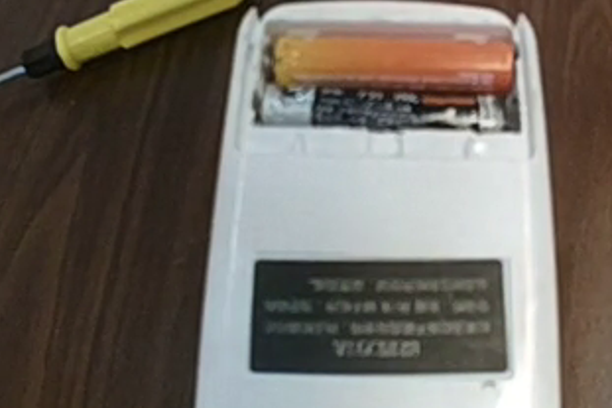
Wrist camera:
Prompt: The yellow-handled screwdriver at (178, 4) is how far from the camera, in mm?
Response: 247 millimeters

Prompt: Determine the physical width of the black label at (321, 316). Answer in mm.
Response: 16 millimeters

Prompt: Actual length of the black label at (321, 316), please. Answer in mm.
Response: 36 millimeters

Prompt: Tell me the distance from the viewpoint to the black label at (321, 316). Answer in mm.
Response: 93 millimeters

